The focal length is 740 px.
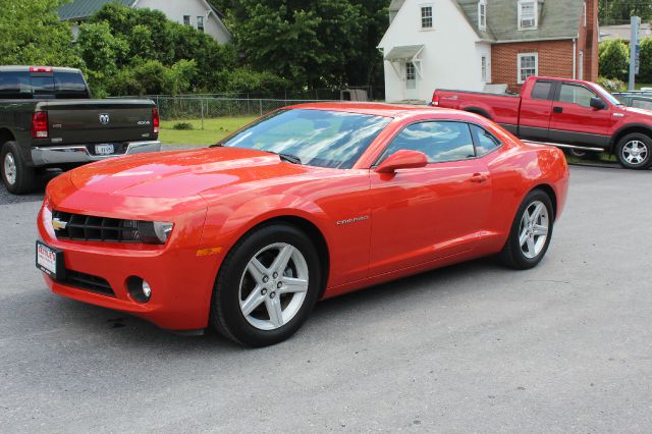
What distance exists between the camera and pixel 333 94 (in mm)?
50156

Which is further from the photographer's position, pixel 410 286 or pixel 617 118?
pixel 617 118

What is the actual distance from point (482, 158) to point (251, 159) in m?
2.09

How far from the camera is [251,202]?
4453mm

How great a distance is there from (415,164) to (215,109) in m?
27.9

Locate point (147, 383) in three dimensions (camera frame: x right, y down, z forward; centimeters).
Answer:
(-97, 90, 404)

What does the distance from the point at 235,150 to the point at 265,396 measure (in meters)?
2.36

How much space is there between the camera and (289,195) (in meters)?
4.66

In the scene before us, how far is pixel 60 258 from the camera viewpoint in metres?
4.55

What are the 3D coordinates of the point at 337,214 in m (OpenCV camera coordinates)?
(0.08, -0.02, 4.91)

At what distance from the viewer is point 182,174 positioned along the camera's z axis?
4.75 m

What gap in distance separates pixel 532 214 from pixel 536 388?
2.96m

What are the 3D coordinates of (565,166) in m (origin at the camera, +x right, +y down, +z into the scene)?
(2.33, -0.49, 7.21)

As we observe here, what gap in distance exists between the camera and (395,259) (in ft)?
17.7

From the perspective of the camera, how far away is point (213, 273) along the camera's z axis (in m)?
4.30

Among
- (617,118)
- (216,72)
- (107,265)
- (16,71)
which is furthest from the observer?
(216,72)

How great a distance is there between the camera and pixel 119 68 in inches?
1479

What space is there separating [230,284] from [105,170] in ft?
4.48

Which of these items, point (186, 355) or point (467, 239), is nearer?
point (186, 355)

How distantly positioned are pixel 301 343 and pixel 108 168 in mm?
1790

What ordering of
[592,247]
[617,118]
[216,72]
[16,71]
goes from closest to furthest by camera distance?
[592,247], [16,71], [617,118], [216,72]

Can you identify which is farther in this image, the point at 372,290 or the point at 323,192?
the point at 372,290

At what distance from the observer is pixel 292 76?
47219mm
